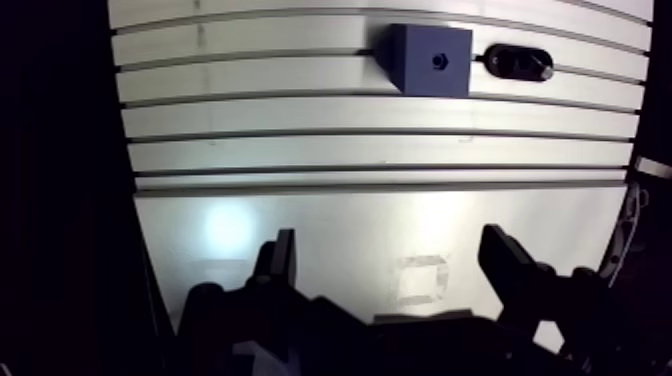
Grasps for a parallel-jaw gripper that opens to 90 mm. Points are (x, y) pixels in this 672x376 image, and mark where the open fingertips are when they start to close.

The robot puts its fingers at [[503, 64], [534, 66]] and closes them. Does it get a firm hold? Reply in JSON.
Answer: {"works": false, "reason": "too_narrow"}

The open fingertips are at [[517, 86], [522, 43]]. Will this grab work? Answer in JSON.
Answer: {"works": true}

